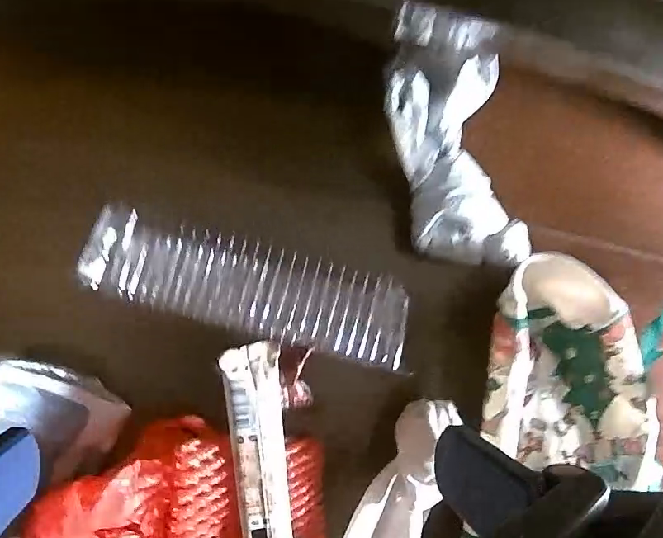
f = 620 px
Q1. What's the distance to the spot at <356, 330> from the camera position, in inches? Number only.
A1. 13.7

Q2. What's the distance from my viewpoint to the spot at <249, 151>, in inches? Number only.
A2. 13.5

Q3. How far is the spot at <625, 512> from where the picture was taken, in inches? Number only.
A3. 3.5

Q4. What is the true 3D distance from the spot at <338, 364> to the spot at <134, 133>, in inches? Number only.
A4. 6.9

